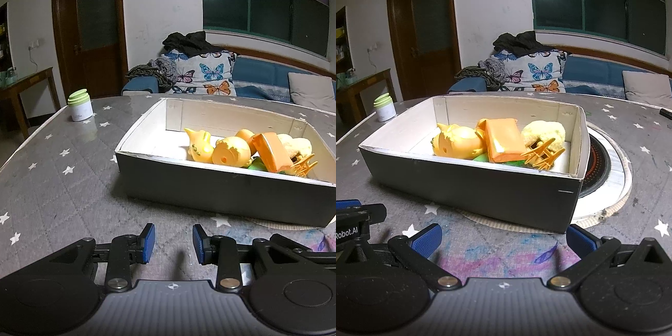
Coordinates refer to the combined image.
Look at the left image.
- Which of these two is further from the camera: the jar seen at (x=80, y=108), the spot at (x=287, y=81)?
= spot at (x=287, y=81)
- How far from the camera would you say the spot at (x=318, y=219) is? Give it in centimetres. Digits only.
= 17.8
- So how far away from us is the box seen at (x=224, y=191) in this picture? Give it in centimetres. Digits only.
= 19.1
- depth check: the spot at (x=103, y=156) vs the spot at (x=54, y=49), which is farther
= spot at (x=54, y=49)
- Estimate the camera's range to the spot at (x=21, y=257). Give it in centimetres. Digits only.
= 17.0
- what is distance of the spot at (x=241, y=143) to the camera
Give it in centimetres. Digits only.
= 22.9
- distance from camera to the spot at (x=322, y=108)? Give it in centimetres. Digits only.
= 141.3
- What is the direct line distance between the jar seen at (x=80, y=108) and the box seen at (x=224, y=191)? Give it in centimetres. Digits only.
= 43.0
